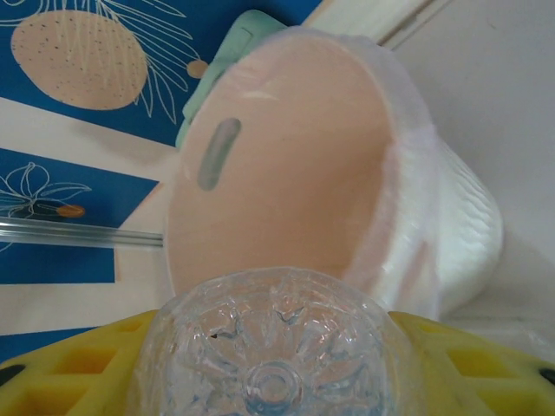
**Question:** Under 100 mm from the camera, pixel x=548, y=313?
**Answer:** no

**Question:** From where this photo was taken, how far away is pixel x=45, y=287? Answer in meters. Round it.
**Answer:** about 0.78 m

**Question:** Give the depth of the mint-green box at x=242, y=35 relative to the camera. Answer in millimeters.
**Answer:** about 437 mm

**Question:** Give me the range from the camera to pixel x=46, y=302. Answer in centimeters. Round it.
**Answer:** about 76 cm

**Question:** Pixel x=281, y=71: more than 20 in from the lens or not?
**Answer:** no

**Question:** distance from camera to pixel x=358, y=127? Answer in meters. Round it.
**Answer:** about 0.39 m

